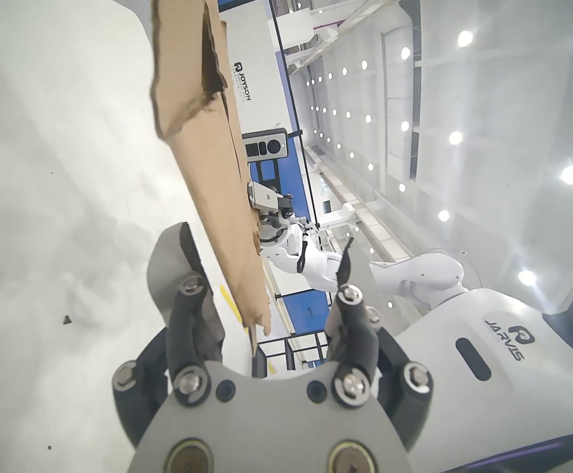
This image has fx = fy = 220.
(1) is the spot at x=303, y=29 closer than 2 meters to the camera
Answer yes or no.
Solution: No.
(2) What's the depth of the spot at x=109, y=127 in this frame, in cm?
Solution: Maybe 28.1 centimeters.
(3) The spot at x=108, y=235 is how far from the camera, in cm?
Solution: Approximately 24.6 centimeters.
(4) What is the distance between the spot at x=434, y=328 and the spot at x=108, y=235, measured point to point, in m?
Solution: Roughly 0.543 meters in a straight line.
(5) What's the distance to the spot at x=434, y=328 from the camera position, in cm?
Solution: Its depth is about 38.5 centimeters.
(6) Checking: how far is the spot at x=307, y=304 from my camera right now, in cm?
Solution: Somewhere near 388.1 centimeters.
